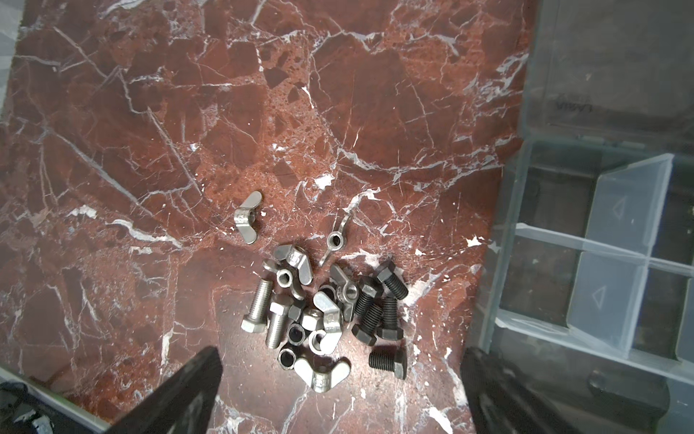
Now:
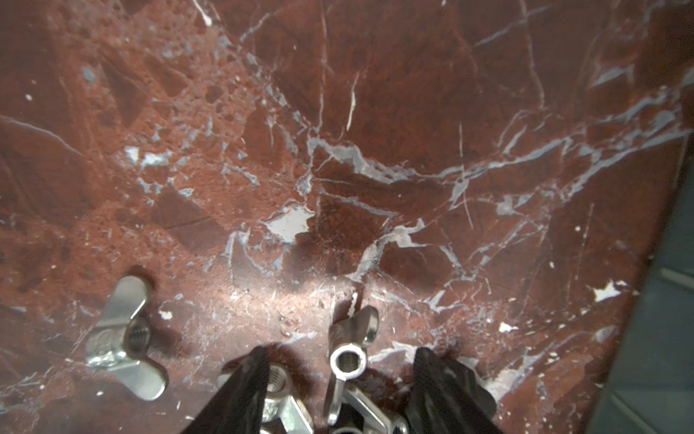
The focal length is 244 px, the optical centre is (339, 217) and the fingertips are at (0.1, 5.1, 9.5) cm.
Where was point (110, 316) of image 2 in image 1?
[245, 204]
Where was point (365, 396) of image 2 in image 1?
[341, 271]
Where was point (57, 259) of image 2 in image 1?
[232, 181]
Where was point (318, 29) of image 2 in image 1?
[348, 112]
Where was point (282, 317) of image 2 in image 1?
[311, 224]
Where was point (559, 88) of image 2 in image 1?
[440, 141]
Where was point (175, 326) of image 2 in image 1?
[265, 220]
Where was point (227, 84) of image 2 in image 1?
[313, 126]
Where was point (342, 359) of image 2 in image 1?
[332, 239]
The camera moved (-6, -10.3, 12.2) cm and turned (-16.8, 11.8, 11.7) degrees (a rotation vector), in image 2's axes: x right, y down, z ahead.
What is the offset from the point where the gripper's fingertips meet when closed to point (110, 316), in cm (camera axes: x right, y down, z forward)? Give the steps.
Same point in image 1: (245, 204)
Lens distortion: small
Corrected for the turn = (245, 204) rotated by (16.8, -11.8, -11.7) degrees = (165, 152)
Shift in y = 152 - 316 = -164 px
Pixels from centre = 152 - 217 = -65 px
Depth = (focal length · move down - pixels from centre · move ahead) / shift = (244 · (-10.3) - (-65) · 12.2) / (-164) = (-2513.2 - (-793)) / (-164) = -1720.2 / (-164) = 10.5 cm
Right of the camera ≈ -9.9 cm
Down from the camera ≈ 4.0 cm
From the fingertips = (right, down, depth) - fingertips = (-9.9, 4.0, 10.5) - (0.1, 5.1, 9.5) = (-10.0, -1.1, 1.0) cm
If I closed now, would that point be between the fingertips? no
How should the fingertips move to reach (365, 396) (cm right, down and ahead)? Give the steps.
Same point in image 1: (341, 271)
Lens distortion: small
Corrected for the turn = (341, 271) rotated by (16.8, -11.8, -11.7) degrees = (294, 203)
Shift in y = 203 - 396 = -193 px
Pixels from centre = 203 - 217 = -14 px
Depth = (focal length · move down - pixels from centre · move ahead) / shift = (244 · (-10.3) - (-14) · 12.2) / (-193) = (-2513.2 - (-170.8)) / (-193) = -2342.4 / (-193) = 12.1 cm
Right of the camera ≈ 1.3 cm
Down from the camera ≈ 8.2 cm
From the fingertips = (right, down, depth) - fingertips = (1.3, 8.2, 12.1) - (0.1, 5.1, 9.5) = (1.2, 3.1, 2.6) cm
If I closed now, would that point be between the fingertips? no
